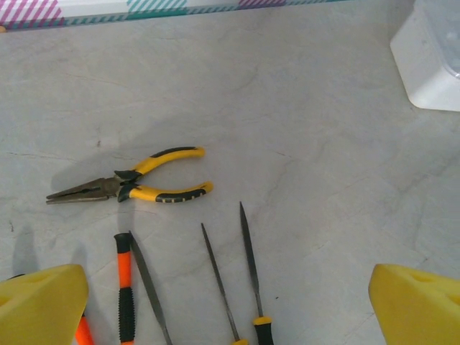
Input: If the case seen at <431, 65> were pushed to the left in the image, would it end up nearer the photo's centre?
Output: yes
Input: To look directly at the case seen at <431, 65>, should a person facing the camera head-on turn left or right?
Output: left
